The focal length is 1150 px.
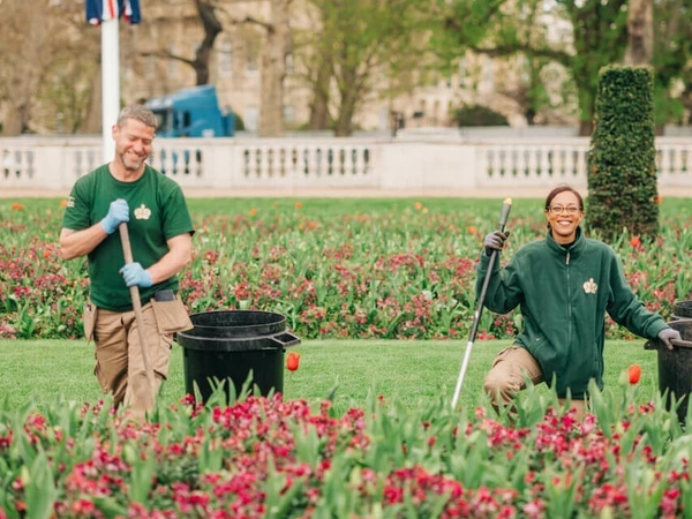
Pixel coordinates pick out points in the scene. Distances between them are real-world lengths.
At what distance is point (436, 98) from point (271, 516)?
6884 centimetres

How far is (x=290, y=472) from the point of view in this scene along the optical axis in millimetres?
3812

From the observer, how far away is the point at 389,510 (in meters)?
3.52

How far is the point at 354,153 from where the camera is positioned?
26.7 metres

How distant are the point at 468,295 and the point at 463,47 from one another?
25.4m

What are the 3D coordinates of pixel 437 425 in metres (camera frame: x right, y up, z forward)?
(0.35, -0.63, 4.40)

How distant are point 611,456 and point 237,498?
1284 mm

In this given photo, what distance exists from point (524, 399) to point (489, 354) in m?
3.22

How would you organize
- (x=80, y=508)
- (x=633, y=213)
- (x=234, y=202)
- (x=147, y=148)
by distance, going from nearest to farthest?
(x=80, y=508) → (x=147, y=148) → (x=633, y=213) → (x=234, y=202)

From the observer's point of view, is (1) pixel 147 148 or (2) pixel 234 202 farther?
(2) pixel 234 202

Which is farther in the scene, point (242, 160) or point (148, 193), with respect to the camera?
point (242, 160)

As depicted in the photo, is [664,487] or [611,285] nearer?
[664,487]

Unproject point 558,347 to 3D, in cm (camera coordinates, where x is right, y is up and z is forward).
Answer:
(102, -42, 555)

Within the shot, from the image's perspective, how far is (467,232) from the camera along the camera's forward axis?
13.0 m

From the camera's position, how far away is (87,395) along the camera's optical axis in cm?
717

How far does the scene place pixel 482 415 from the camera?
4587mm

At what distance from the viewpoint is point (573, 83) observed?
35.8 m

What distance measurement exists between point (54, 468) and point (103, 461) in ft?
0.58

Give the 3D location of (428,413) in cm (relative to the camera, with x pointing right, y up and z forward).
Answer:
(33, -62, 462)

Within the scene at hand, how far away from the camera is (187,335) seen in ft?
18.5

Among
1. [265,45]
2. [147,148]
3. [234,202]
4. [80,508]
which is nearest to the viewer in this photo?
[80,508]

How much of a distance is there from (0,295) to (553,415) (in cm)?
612

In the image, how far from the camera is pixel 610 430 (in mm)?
4438
